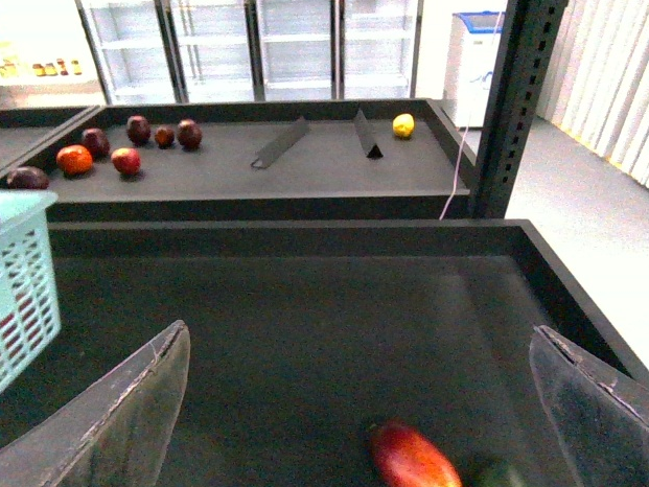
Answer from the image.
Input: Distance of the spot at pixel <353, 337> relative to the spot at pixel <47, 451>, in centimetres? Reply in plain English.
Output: The real-world distance between the spot at pixel <47, 451> and the spot at pixel <353, 337> is approximately 59.7 cm.
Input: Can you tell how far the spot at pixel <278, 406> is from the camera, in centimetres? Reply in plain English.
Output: In camera coordinates, the spot at pixel <278, 406> has a depth of 53.9 cm.
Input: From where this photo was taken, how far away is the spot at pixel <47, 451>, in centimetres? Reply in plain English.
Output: From where the picture was taken, the spot at pixel <47, 451> is about 6.1 cm away.
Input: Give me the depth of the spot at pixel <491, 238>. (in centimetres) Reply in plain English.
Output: The spot at pixel <491, 238> is at a depth of 79.5 cm.
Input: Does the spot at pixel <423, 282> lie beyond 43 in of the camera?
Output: No
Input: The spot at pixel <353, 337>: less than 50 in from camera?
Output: Yes
